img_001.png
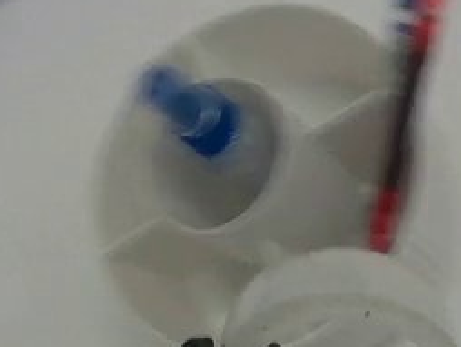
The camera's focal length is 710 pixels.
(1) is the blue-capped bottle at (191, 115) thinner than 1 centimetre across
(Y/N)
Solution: N
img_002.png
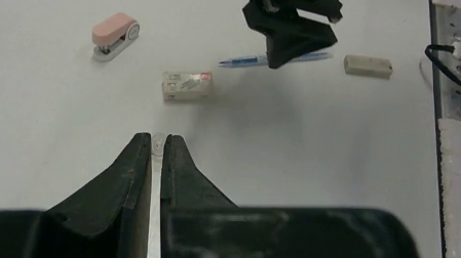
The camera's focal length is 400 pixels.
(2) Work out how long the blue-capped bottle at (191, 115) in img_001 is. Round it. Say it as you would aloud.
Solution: five centimetres
